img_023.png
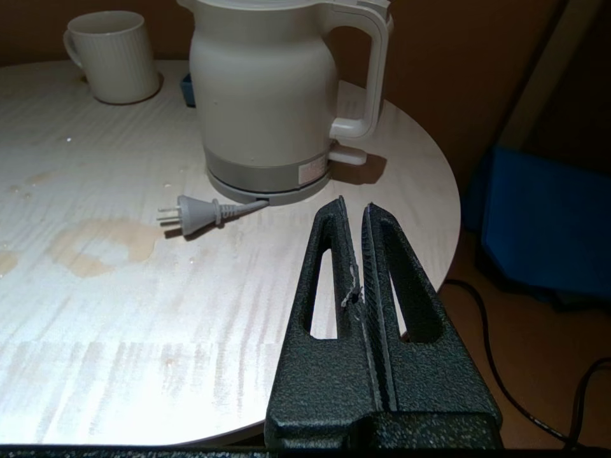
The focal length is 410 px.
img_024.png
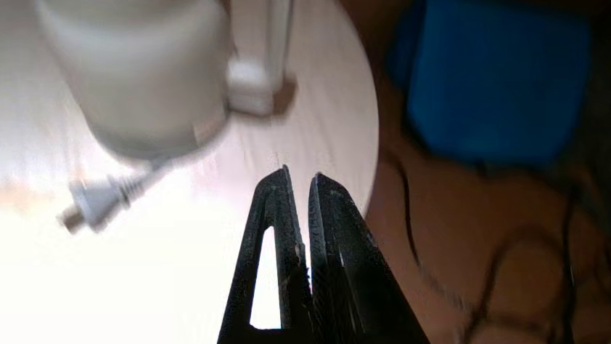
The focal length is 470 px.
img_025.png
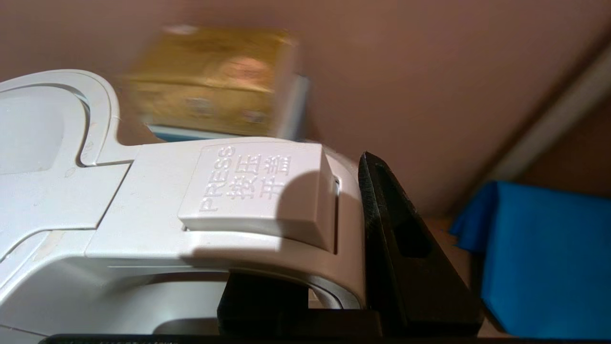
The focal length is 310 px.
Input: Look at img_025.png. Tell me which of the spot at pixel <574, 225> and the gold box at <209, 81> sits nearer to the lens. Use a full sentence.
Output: The nearer to the camera, of the spot at pixel <574, 225> and the gold box at <209, 81>, is the gold box at <209, 81>.
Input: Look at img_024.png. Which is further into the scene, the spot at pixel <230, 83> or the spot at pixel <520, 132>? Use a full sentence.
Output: Depth comparison of the spot at pixel <230, 83> and the spot at pixel <520, 132>: the farther is the spot at pixel <520, 132>.
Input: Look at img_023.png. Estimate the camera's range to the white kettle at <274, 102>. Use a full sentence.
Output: The camera is separated from the white kettle at <274, 102> by 0.336 metres.
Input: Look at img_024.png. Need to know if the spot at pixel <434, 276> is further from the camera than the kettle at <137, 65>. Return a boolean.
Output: true
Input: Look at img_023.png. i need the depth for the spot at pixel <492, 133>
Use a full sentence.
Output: The spot at pixel <492, 133> is at a depth of 0.791 metres.
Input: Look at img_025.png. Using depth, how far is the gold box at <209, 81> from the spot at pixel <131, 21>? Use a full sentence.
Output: Going straight from the gold box at <209, 81> to the spot at pixel <131, 21> covers 0.164 metres.
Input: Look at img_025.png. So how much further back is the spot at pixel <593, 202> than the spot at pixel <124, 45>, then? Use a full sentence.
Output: The depth of the spot at pixel <593, 202> minus the depth of the spot at pixel <124, 45> comes out to 0.154 metres.
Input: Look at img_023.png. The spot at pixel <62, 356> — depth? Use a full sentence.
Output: Looking through the camera, the spot at pixel <62, 356> is about 0.308 metres away.
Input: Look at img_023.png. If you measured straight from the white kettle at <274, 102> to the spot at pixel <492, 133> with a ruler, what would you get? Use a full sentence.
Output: Measured in 3D, the distance from the white kettle at <274, 102> to the spot at pixel <492, 133> is 0.609 metres.
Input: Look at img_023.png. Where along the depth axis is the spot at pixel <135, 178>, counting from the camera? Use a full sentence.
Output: Relative to the camera, the spot at pixel <135, 178> sits at a depth of 0.462 metres.
